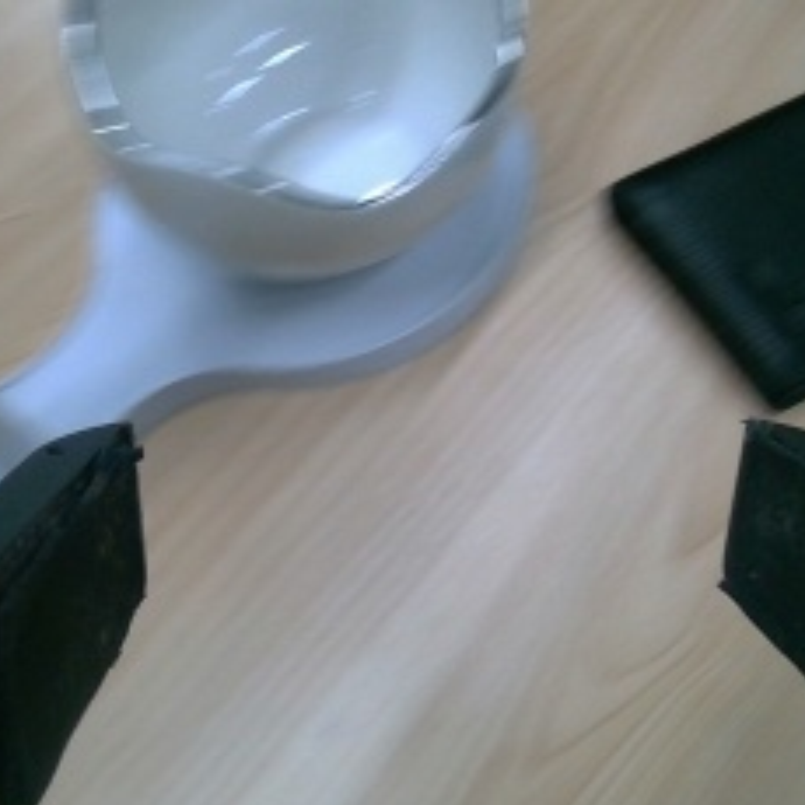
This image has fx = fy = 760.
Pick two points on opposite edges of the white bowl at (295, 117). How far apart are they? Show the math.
Actual size ≈ 11.0 cm
Edges: (99, 140), (495, 140)
Size in the image = 495 - 99 = 396 px
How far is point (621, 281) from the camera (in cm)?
26.1
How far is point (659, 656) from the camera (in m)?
0.207
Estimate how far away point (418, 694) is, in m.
0.213
